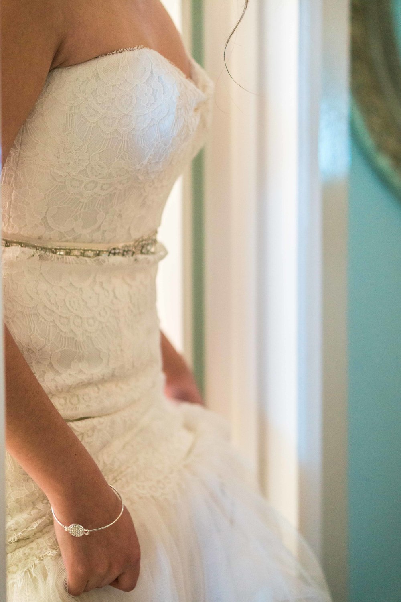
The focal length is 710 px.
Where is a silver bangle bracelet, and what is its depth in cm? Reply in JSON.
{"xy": [86, 531], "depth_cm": 63.1}
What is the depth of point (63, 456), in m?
0.630
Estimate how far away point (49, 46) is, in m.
0.631
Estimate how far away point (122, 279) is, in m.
0.759
